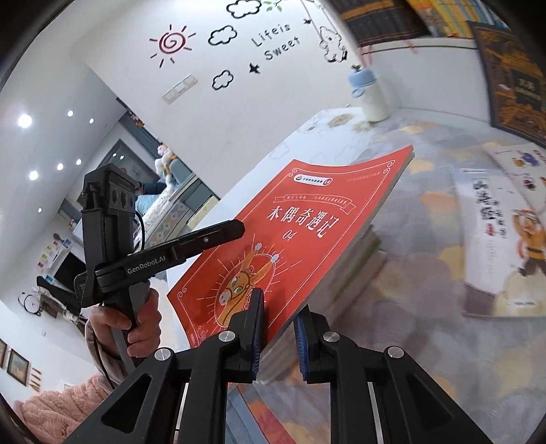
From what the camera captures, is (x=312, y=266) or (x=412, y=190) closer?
(x=312, y=266)

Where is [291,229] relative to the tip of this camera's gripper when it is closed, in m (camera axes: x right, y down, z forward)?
(0.011, -0.046, 0.030)

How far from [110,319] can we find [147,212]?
2349mm

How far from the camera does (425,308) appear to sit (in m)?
0.162

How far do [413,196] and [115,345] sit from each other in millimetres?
409

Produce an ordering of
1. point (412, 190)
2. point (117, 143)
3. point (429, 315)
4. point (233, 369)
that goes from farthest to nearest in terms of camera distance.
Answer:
point (117, 143) → point (412, 190) → point (429, 315) → point (233, 369)

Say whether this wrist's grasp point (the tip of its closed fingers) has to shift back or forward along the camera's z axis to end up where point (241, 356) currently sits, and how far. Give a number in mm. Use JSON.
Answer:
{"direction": "back", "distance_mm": 57}

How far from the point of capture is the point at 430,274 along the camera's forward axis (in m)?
0.177

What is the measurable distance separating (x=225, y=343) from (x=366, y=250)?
0.628 ft

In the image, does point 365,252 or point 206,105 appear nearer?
point 365,252

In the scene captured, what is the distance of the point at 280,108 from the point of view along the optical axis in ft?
4.423

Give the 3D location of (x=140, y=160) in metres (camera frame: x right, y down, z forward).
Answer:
(-2.826, -1.724, 3.483)

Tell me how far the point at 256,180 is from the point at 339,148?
0.797 ft

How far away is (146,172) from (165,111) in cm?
336.1

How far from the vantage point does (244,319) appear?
0.302 feet

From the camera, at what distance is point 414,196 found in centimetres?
23.9

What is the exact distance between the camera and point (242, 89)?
3.866ft

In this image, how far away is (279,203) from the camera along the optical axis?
198mm

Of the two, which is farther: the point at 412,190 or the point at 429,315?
the point at 412,190

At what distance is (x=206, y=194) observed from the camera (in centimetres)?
150.1

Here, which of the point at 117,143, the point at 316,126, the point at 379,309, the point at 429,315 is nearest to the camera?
the point at 429,315

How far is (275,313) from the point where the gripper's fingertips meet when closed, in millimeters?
21

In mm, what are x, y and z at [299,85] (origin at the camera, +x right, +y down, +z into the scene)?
(195, -1260, 1335)

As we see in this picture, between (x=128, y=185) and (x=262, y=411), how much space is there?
297 millimetres

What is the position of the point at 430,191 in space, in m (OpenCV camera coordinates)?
(0.214, -0.070, 0.226)

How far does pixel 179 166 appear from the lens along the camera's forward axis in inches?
59.33

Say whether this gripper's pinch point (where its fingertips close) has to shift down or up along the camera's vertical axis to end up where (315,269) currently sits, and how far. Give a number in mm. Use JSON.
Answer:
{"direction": "up", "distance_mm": 22}
